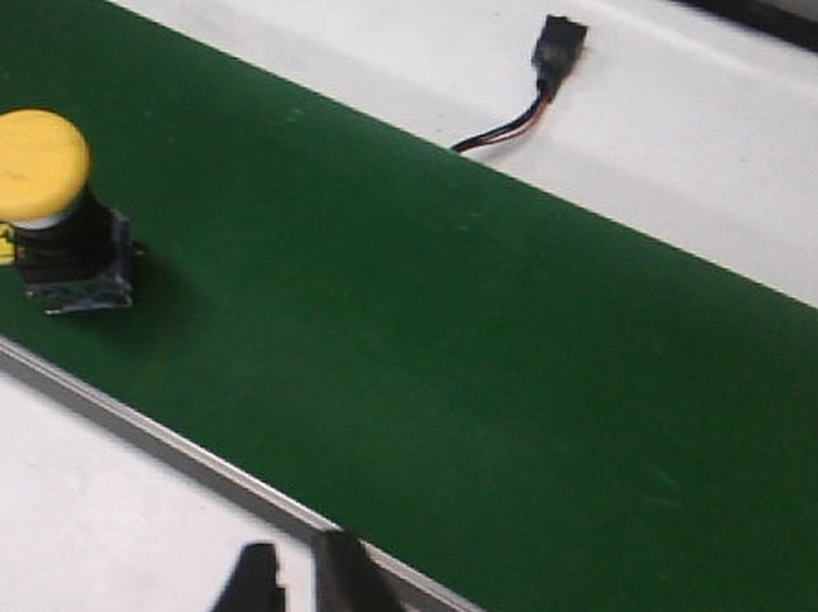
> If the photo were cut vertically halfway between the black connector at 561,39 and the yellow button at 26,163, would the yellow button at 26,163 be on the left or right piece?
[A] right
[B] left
B
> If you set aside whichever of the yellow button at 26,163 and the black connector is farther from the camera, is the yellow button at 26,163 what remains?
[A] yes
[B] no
A
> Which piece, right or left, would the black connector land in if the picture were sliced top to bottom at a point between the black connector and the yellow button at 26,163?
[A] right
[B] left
A
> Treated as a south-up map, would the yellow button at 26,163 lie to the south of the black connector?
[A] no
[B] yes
A
